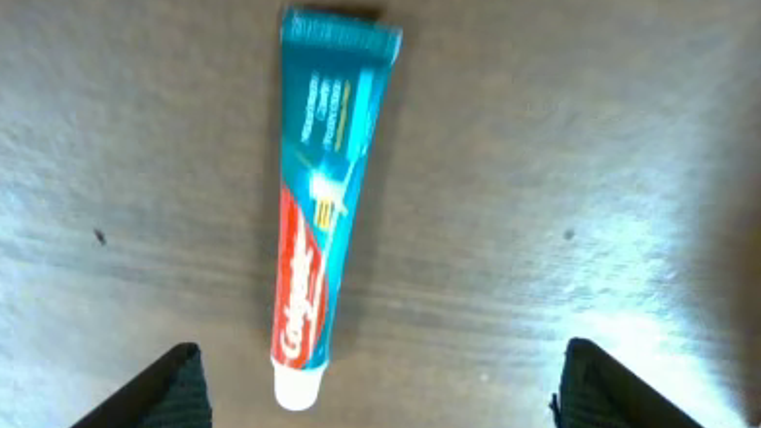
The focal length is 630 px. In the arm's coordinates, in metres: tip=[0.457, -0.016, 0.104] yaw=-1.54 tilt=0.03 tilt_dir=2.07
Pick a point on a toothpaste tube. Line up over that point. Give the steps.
Toothpaste tube: at (341, 49)
Where the gripper would land: (397, 95)
Offset right in the picture: about -0.016 m
Offset up in the picture: about 0.017 m
Picture right, in the arm's axes = (cos(yaw), sin(yaw)) = (cos(-1.54), sin(-1.54)) = (0.031, -1.000)
Picture up, in the arm's axes = (-sin(yaw), cos(yaw)) = (1.000, 0.031)
Move = offset right * picture right + offset up * picture up = -0.016 * (0.031, -1.000) + 0.017 * (1.000, 0.031) = (0.017, 0.017) m
New position = tip + move = (0.457, -0.016) + (0.017, 0.017) = (0.474, 0.001) m
Length of the move = sqrt(0.017^2 + 0.017^2) = 0.024 m
Lined up to begin with (within 0.02 m)? 0.024 >= 0.02, so no
